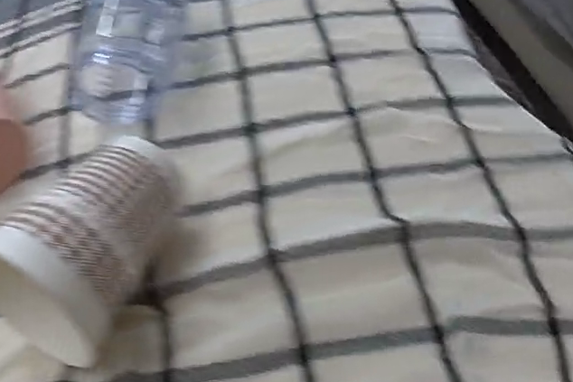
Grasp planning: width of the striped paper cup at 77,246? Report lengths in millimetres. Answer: 61
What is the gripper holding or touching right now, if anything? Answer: No gripper can be clearly made out in the photo, so it isn't plain that anything is being held or touched.
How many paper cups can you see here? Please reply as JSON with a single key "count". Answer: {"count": 1}
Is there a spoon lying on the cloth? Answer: No, there is no spoon on the cloth.
